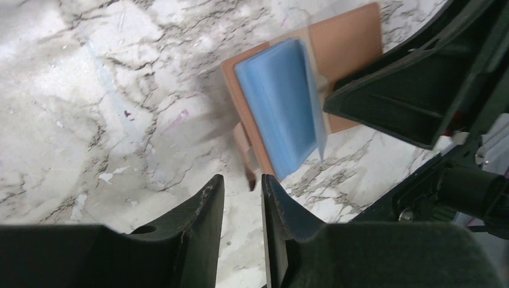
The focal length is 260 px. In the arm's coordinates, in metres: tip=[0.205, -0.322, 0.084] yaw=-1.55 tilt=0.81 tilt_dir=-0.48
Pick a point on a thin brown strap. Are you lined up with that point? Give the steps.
Thin brown strap: pixel (242, 141)
Spot straight below the gripper: (207, 156)
Error right in the image ≈ 0.020 m
Error up in the image ≈ 0.015 m
Image right, in the arm's axes = (cos(yaw), sin(yaw)) = (cos(-1.55), sin(-1.55)) = (0.021, -1.000)
Image up, in the arm's axes = (-sin(yaw), cos(yaw)) = (1.000, 0.021)
Move = error right × image right + error up × image up = 0.020 × (0.021, -1.000) + 0.015 × (1.000, 0.021) = (0.015, -0.020) m
Goal = tip + move = (0.205, -0.322) + (0.015, -0.020) = (0.220, -0.342) m
Distance to move = √(0.015² + (-0.020)²) = 0.025 m
Lined up (within 0.02 m)? 0.025 ≥ 0.02, so no
